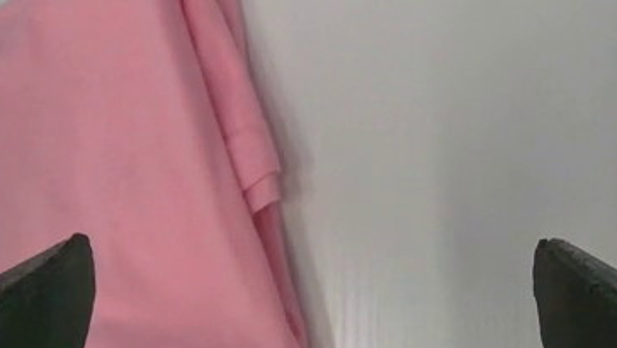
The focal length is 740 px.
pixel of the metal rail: Not in the image.
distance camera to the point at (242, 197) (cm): 28.9
